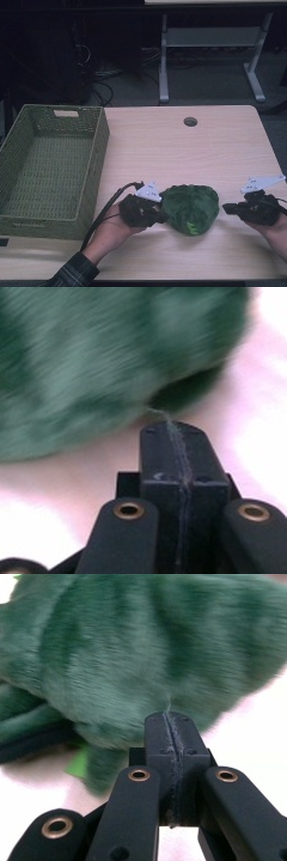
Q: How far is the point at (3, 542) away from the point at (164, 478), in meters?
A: I get 0.089 meters.
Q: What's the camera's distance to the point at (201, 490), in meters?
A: 0.075 meters.
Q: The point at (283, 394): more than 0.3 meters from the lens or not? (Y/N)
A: N
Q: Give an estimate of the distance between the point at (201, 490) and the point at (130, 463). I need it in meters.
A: They're about 0.073 meters apart.
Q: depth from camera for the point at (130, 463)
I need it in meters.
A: Somewhere near 0.146 meters.
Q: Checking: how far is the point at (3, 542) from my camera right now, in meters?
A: The point at (3, 542) sits about 0.138 meters away.
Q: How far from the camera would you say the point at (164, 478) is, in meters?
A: 0.078 meters from the camera.
